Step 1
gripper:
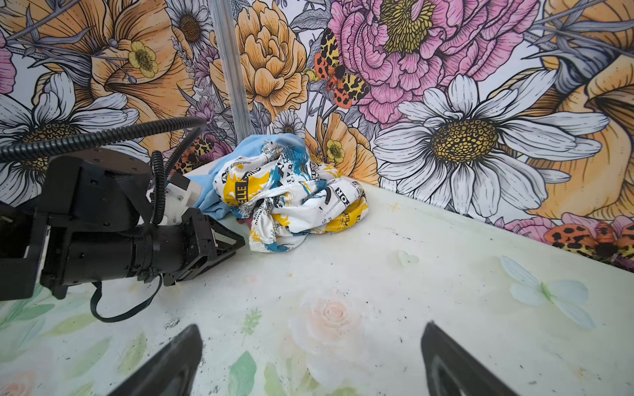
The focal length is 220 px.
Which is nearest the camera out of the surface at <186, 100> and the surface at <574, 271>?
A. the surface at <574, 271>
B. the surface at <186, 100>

A

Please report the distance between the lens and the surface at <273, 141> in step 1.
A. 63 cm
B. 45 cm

B

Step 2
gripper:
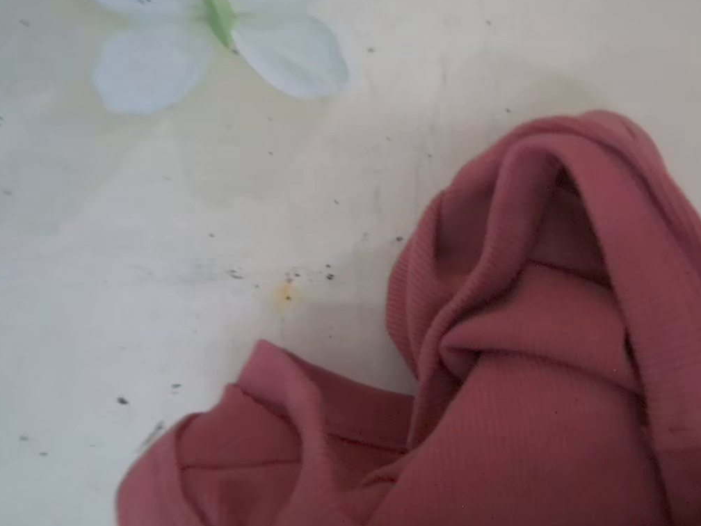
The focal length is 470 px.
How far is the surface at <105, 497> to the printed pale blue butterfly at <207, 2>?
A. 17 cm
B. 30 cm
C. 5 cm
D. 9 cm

A

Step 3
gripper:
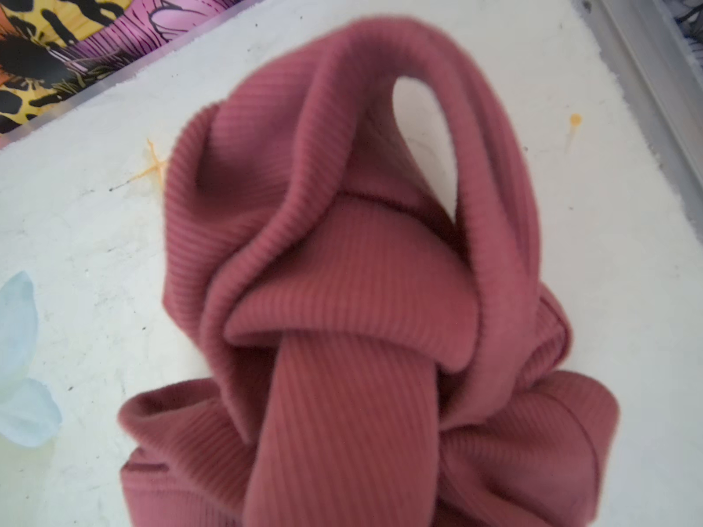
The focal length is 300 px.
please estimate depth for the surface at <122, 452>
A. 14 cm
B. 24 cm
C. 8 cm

A

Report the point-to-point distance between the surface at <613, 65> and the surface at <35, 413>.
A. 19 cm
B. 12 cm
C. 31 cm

C

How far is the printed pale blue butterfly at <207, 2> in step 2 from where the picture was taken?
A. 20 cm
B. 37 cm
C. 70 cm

A

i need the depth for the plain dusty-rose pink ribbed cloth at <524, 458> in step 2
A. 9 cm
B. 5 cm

A

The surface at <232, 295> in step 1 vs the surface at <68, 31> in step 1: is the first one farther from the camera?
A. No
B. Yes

A

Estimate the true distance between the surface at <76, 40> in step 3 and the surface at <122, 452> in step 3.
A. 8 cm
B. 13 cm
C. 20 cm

C

